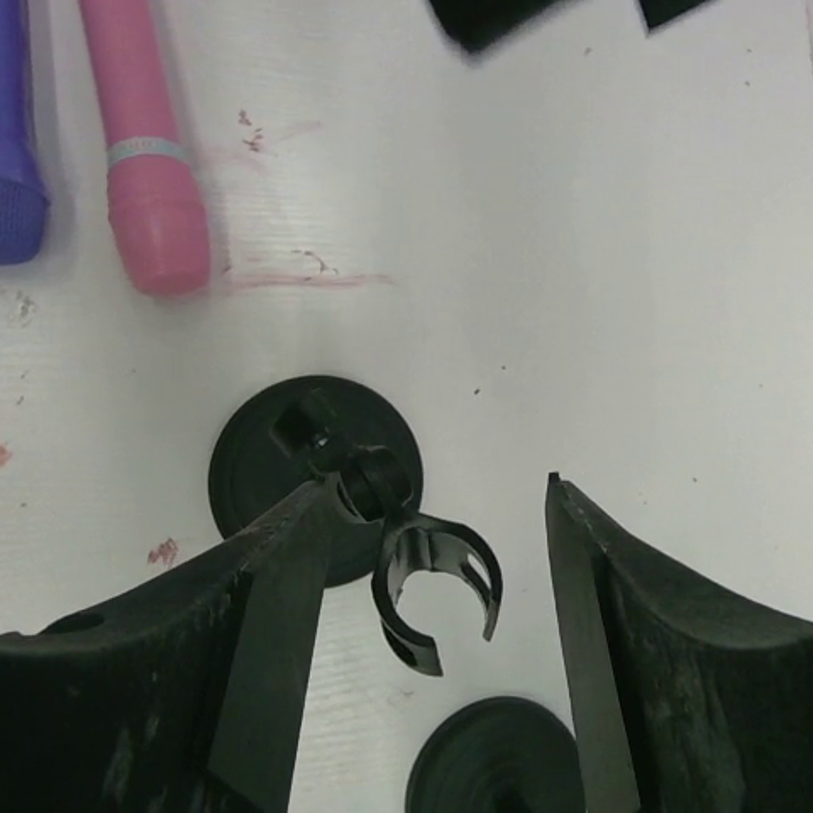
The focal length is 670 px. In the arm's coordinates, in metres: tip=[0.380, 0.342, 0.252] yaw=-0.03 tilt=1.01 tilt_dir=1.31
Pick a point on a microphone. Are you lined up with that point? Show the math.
Microphone: pixel (153, 195)
Going straight down, the gripper lands at: (386, 493)
Gap right in the image ≈ -0.080 m
Gap up in the image ≈ 0.140 m
Image right, in the arm's axes = (cos(yaw), sin(yaw)) = (cos(-0.03), sin(-0.03)) = (1.000, -0.030)
Image up, in the arm's axes = (-sin(yaw), cos(yaw)) = (0.030, 1.000)
Move = gap right × image right + gap up × image up = -0.080 × (1.000, -0.030) + 0.140 × (0.030, 1.000) = (-0.076, 0.142) m
Target = tip + move = (0.380, 0.342) + (-0.076, 0.142) = (0.304, 0.484) m
Length of the move = √((-0.076)² + 0.142²) = 0.161 m
Lined up (within 0.02 m)? 0.161 ≥ 0.02, so no
